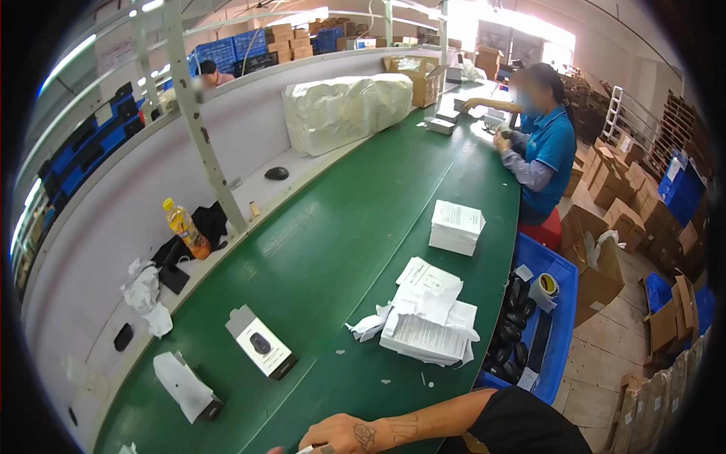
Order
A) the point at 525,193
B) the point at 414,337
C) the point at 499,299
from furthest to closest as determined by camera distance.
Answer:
1. the point at 525,193
2. the point at 499,299
3. the point at 414,337

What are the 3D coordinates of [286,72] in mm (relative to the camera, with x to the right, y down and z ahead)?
(-382, -768, 835)

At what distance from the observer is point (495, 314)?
0.452m

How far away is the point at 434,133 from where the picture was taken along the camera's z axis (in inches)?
43.22

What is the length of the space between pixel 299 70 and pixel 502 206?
104.9cm

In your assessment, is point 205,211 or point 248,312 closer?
point 248,312

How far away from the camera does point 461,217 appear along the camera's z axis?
54.4 cm

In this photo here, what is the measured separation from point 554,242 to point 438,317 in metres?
1.115

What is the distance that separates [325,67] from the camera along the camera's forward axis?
0.923m

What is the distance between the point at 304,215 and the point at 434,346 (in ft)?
1.683

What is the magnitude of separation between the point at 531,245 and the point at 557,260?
0.544ft

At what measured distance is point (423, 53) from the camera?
4.880 ft

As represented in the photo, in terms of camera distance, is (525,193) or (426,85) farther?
(426,85)

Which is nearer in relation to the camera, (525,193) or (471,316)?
(471,316)

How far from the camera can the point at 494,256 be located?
566mm

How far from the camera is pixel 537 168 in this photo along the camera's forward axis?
2.291ft

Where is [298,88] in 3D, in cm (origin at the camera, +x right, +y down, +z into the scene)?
(-26.7, -57.4, 73.8)

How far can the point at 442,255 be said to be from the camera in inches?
22.44

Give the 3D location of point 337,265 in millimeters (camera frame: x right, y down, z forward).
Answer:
(-76, 71, 570)

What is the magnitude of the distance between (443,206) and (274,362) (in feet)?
1.722

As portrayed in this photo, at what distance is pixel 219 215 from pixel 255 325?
0.447 m

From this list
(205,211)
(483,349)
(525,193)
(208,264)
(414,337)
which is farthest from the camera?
(525,193)

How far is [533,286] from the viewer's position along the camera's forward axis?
806 mm
